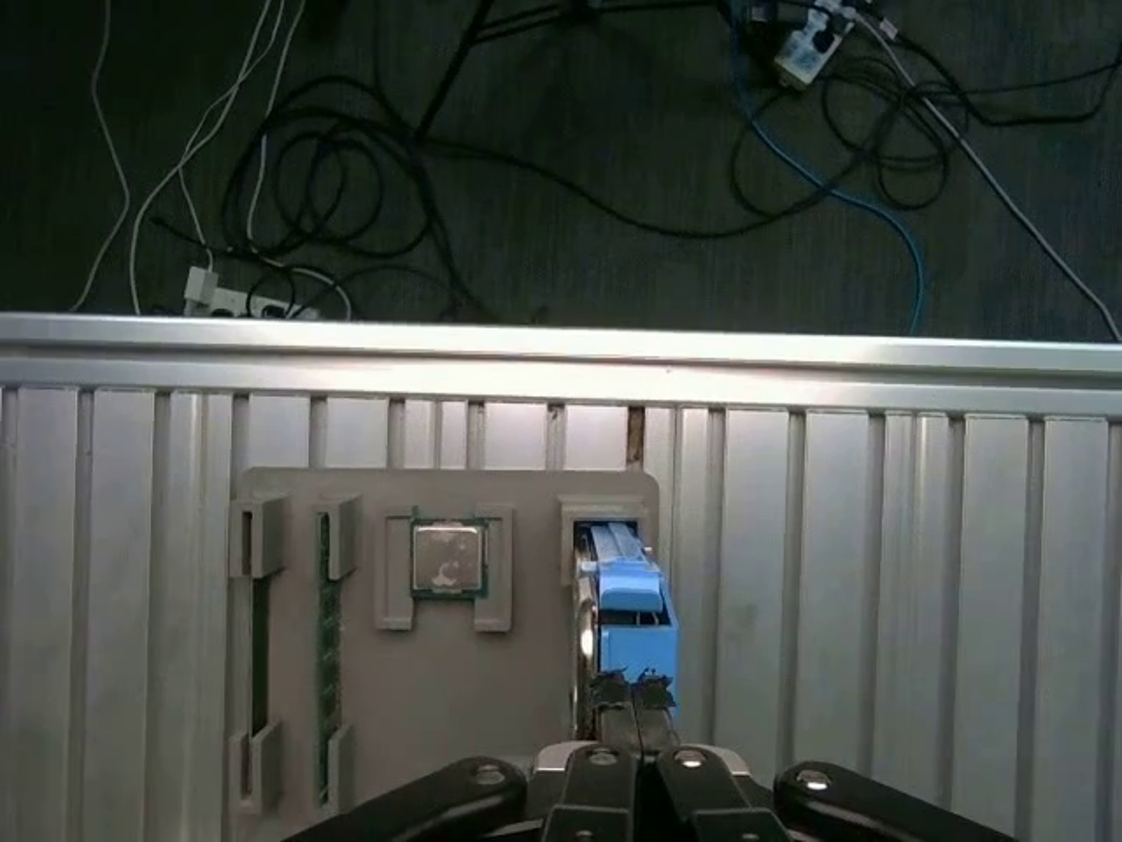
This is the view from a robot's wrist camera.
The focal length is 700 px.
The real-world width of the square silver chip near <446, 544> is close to 3 centimeters.
